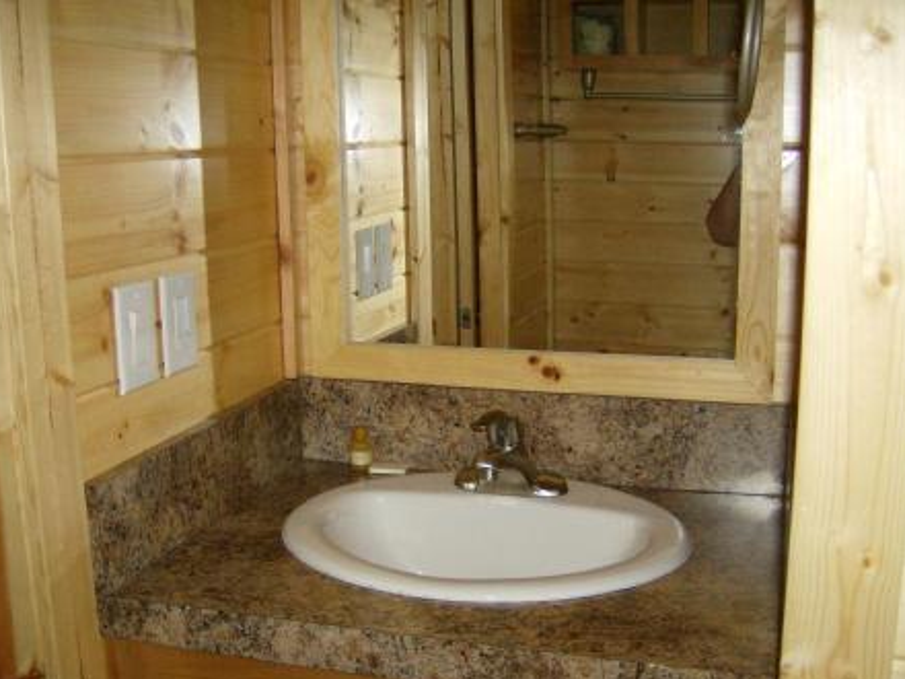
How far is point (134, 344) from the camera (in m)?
1.27
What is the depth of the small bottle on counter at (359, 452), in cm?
163.8
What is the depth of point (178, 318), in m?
1.36
